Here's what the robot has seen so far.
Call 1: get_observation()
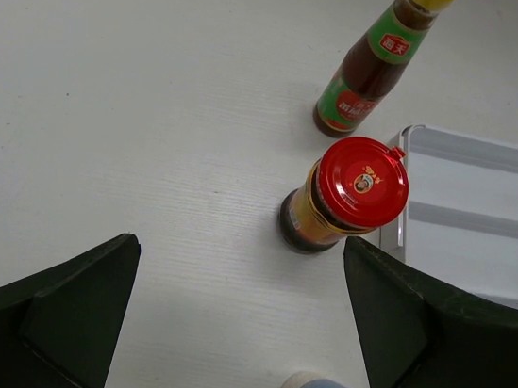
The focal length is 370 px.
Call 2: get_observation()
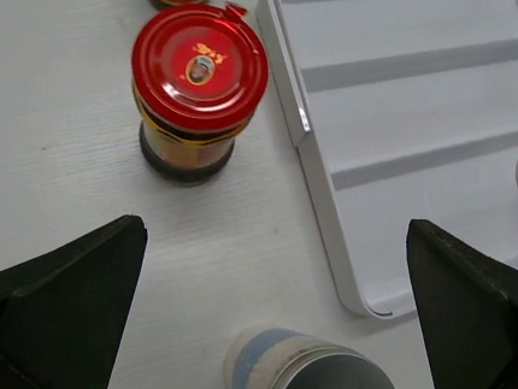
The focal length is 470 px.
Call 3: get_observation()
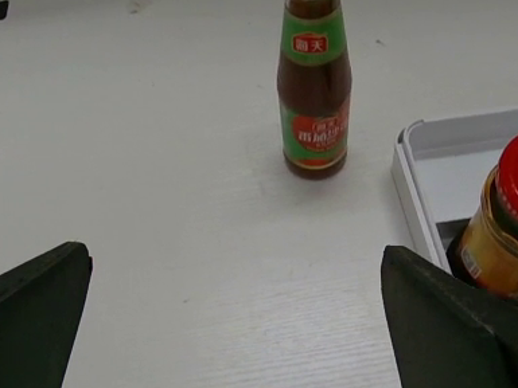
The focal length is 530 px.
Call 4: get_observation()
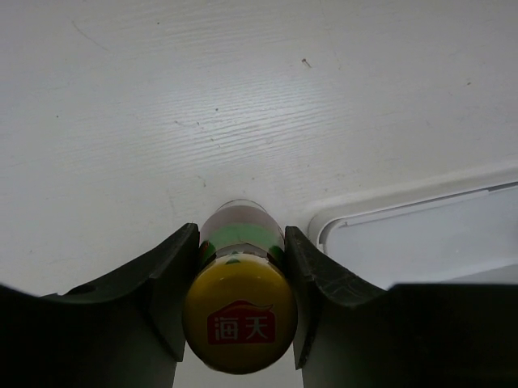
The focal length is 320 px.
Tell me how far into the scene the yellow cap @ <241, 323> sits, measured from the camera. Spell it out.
Nine centimetres
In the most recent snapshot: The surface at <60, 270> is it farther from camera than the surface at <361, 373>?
Yes
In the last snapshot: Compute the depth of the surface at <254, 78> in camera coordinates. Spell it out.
Twenty-eight centimetres
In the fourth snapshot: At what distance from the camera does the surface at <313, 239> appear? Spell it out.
Twenty-six centimetres
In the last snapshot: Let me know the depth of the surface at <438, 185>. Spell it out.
Twenty-nine centimetres
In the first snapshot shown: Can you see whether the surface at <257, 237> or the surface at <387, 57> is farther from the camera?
The surface at <257, 237>
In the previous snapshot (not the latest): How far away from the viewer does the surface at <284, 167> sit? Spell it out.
Forty-five centimetres
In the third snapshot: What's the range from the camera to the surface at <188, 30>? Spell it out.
Fifty-five centimetres
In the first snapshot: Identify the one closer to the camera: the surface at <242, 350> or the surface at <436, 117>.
The surface at <242, 350>
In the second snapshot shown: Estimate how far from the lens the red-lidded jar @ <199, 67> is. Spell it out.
Twenty-two centimetres
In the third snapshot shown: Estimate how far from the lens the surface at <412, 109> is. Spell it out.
Forty-seven centimetres
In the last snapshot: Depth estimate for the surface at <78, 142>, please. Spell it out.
Twenty-eight centimetres
